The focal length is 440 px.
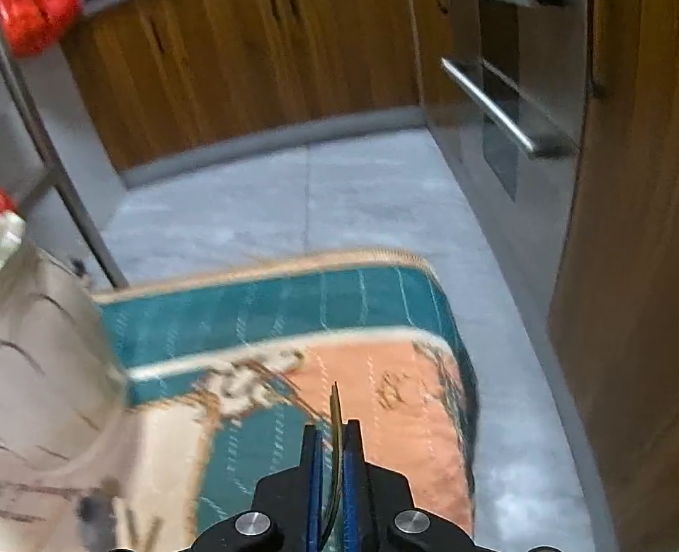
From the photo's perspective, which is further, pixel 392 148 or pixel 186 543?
pixel 392 148

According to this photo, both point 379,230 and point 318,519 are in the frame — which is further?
point 379,230

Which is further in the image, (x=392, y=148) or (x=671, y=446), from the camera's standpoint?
(x=392, y=148)

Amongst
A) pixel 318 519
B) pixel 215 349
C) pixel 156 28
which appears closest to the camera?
pixel 318 519

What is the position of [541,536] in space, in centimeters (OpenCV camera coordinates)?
(30.8, 37.7, 51.5)

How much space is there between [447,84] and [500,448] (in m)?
0.910

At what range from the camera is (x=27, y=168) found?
3.348ft

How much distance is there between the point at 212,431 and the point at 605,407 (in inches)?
19.68

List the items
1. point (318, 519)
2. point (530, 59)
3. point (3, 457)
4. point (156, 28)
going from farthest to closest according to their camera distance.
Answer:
point (156, 28) > point (530, 59) > point (3, 457) > point (318, 519)

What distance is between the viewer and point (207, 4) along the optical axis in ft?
3.870

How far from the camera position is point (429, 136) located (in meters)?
1.475

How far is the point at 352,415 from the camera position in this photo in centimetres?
16.0

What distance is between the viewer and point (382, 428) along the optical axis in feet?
0.504

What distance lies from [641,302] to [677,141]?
6.82 inches

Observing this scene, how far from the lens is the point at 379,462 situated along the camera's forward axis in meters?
0.144

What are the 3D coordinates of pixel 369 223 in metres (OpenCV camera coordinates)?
(0.078, -0.138, 1.146)

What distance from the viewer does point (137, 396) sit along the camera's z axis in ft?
0.611

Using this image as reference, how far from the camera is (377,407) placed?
0.160m

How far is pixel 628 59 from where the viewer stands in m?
0.307

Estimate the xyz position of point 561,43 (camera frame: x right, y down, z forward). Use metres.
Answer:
(0.264, -0.290, 0.424)

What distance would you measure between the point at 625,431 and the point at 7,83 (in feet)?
3.619

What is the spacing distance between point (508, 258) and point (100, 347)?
0.817 metres

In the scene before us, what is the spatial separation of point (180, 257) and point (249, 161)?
0.554m
